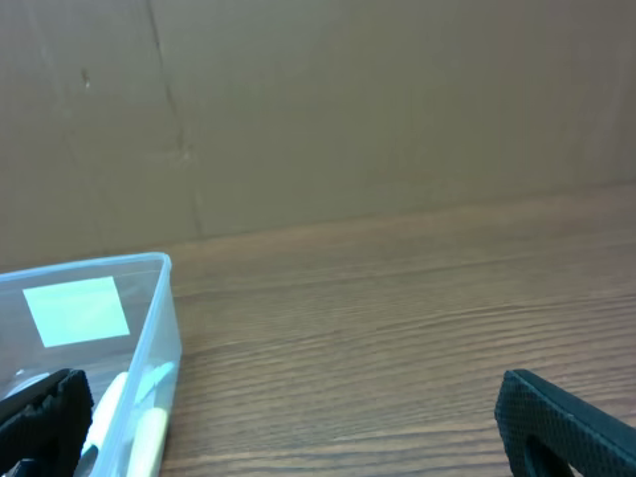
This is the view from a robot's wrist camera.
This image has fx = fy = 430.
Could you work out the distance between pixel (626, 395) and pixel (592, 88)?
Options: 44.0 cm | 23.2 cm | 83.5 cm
44.0 cm
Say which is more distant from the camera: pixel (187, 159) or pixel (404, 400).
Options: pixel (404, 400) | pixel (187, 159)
pixel (187, 159)
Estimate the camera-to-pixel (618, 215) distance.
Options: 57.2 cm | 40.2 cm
57.2 cm
